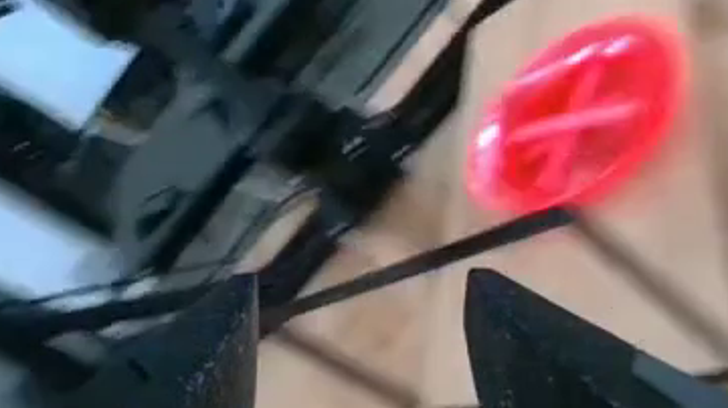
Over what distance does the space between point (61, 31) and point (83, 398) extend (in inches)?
133.03

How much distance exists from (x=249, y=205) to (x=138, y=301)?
307 mm

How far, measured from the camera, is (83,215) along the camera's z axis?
11.482ft

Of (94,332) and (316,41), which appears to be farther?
(316,41)

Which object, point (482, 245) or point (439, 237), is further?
point (439, 237)

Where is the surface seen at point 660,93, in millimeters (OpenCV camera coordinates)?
(185, -70, 429)

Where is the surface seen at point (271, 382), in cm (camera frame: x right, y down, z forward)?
(-9.9, 18.9, 69.3)

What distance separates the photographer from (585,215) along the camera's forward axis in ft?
1.42

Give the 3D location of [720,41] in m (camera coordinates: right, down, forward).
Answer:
(0.256, -0.118, 0.495)

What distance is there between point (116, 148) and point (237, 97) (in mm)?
2941

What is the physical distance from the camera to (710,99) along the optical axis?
47.2 centimetres

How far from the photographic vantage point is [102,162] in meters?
3.38

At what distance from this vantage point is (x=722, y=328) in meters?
0.33

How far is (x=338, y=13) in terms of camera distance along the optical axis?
1.02m

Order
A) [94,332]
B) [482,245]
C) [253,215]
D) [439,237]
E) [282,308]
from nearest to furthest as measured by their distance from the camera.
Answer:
[482,245] → [439,237] → [94,332] → [282,308] → [253,215]

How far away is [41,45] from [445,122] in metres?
2.89

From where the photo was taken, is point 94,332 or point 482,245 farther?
point 94,332

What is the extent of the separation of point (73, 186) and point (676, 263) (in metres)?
3.51

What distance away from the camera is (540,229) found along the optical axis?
1.488 feet

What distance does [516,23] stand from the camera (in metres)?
0.62

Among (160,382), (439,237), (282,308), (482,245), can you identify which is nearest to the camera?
(160,382)

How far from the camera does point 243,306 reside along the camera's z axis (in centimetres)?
8.8

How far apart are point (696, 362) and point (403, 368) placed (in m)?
0.26
